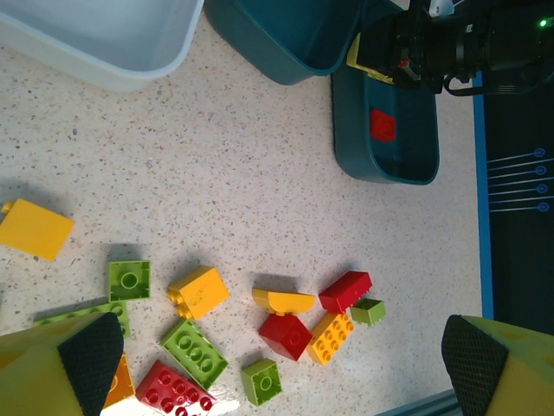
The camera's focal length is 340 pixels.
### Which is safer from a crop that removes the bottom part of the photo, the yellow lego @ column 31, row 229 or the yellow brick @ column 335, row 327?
the yellow lego

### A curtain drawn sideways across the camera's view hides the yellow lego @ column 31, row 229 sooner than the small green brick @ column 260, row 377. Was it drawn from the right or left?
left

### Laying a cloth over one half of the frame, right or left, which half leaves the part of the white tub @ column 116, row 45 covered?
left

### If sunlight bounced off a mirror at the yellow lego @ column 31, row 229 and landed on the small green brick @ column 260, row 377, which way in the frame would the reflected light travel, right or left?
right

